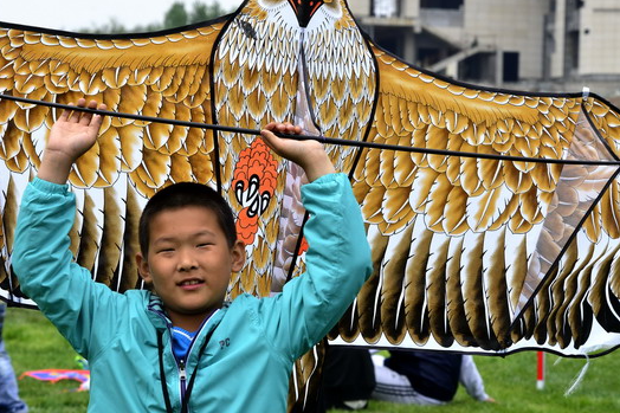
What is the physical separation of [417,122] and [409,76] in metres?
0.15

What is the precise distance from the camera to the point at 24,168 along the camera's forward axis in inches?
153

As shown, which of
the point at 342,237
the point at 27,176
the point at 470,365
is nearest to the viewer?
the point at 342,237

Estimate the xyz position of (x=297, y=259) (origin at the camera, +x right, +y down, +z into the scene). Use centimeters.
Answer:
(-4, 17, 413)

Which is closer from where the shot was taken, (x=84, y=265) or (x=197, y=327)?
(x=197, y=327)

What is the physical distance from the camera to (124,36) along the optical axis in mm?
3926

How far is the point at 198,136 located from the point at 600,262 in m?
1.36

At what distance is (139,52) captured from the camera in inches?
154

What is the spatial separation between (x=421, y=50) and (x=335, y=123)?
46587mm

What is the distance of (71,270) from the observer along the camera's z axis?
298 cm

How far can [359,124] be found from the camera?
4.08 metres

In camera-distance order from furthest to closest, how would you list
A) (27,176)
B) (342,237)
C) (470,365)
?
(470,365)
(27,176)
(342,237)

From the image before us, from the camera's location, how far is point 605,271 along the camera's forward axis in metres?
4.22

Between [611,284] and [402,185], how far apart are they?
75 centimetres

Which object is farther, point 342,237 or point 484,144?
point 484,144

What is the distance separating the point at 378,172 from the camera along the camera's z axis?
415 cm

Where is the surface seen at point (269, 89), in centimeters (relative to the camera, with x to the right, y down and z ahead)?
(-13, -36, 398)

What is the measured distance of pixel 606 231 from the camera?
420 centimetres

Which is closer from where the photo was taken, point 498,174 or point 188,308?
point 188,308

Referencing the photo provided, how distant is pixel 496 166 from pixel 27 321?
7.45 meters

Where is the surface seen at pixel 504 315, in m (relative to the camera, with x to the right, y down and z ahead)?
(0.62, 0.35, 4.18)

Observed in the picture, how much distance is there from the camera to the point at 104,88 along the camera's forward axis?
391 cm

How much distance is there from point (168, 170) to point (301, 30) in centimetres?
59
